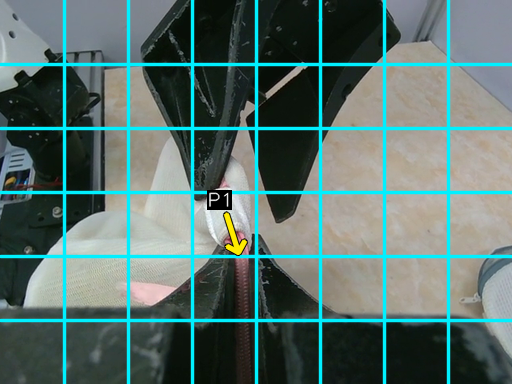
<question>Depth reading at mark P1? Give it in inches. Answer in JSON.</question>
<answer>{"answer_in": 4.7}</answer>
